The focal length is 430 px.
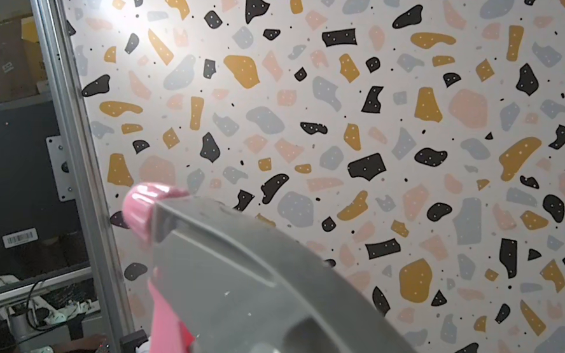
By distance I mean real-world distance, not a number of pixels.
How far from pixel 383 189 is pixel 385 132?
84 mm

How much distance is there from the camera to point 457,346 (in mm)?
666

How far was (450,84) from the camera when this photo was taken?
2.113 feet

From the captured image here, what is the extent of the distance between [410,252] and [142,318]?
448 millimetres

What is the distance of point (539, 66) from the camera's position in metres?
0.62

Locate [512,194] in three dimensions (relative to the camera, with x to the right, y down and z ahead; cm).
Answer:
(35.7, 2.6, 64.0)

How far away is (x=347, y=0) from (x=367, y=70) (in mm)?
104

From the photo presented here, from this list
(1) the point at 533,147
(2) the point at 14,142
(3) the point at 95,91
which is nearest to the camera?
(1) the point at 533,147

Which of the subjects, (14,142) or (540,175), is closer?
(540,175)

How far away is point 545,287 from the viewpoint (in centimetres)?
64.1

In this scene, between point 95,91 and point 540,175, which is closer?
point 540,175

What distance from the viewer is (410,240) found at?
2.188 feet

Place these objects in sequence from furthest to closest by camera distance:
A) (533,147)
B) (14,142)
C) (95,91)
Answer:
(14,142)
(95,91)
(533,147)

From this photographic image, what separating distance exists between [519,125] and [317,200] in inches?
12.87

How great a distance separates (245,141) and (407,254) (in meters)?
0.31

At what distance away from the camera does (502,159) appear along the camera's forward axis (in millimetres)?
639

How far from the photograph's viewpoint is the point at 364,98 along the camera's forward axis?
26.11 inches

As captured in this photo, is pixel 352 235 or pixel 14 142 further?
pixel 14 142

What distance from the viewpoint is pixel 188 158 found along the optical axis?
69.7cm

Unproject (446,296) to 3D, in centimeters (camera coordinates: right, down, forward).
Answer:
(26.2, 17.8, 66.4)

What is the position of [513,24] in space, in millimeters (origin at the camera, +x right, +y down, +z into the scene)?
(347, -212, 624)

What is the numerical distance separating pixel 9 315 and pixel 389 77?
2.497 ft

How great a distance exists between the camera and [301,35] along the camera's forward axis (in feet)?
2.19
